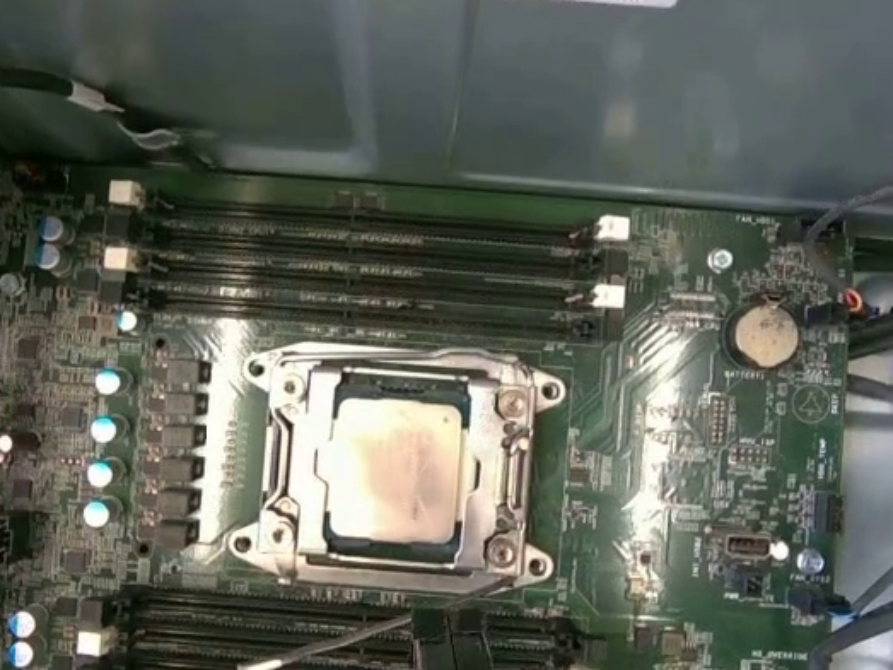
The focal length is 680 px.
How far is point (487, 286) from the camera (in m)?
0.21
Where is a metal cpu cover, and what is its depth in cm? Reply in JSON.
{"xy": [296, 457], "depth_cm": 21.0}
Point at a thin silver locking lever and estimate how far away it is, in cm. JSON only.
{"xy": [328, 648], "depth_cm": 20.9}
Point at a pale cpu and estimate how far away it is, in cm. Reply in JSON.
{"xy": [400, 467], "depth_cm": 20.8}
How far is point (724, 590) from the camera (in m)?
0.21
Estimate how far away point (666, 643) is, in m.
0.21
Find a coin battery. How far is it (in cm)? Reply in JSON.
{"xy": [760, 332], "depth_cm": 21.1}
